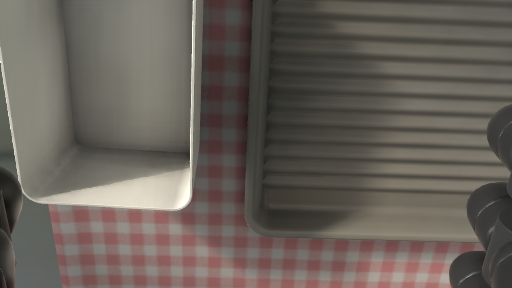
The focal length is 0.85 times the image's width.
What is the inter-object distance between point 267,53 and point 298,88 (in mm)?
43

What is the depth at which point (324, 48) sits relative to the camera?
1.218 feet

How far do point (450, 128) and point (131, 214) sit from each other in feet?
1.041

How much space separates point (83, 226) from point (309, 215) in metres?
0.228

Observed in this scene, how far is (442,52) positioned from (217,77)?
7.67 inches

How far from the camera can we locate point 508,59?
37.7cm

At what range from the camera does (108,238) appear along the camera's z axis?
17.71 inches

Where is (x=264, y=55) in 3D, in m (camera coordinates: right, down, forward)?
(0.007, -0.072, 0.357)

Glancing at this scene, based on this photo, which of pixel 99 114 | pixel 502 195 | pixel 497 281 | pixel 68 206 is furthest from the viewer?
pixel 68 206

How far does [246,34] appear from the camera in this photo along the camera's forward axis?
1.217 ft

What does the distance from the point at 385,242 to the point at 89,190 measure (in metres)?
0.297

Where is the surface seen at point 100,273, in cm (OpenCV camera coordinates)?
(-16.6, 13.8, 46.7)

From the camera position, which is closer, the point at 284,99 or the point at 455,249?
the point at 284,99

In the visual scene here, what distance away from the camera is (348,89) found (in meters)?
0.385

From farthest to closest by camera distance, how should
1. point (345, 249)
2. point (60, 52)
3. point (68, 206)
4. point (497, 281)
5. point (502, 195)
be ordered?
1. point (345, 249)
2. point (68, 206)
3. point (60, 52)
4. point (502, 195)
5. point (497, 281)

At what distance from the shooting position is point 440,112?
1.299 ft

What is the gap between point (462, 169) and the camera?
0.421 meters

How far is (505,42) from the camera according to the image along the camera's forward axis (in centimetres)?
37.2

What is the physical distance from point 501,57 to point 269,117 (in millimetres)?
206

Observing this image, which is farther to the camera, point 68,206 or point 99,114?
point 68,206

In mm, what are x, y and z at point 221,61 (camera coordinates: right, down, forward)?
(-30, -72, 380)

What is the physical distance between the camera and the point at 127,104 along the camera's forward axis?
0.391 metres

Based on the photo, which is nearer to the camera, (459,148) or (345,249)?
(459,148)
